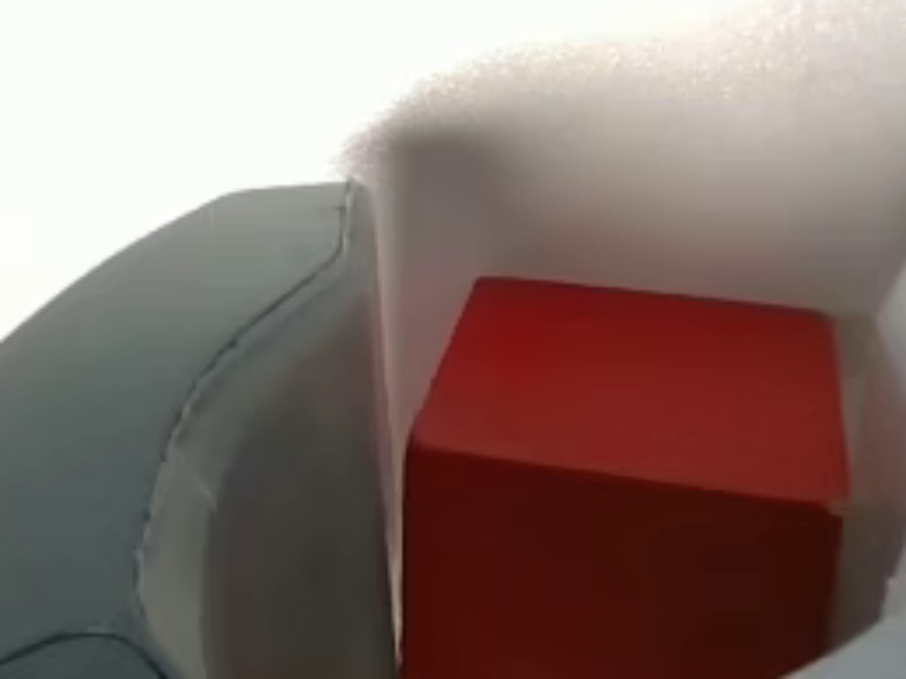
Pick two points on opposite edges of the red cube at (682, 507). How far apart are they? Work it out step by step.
Actual size ≈ 3.8 cm
Edges: (407, 507), (841, 507)
Apparent size = 841 − 407 = 434 px
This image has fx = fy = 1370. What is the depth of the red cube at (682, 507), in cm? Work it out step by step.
Depth = focal length × actual size ÷ apparent size = 1370 × 3.8 ÷ 434 = 12.0 cm
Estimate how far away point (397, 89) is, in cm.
15.2
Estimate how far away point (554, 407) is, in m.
0.131
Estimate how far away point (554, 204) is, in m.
0.154
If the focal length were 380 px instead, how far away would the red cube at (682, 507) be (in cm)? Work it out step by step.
Depth = focal length × actual size ÷ apparent size = 380 × 3.8 ÷ 434 = 3.3 cm
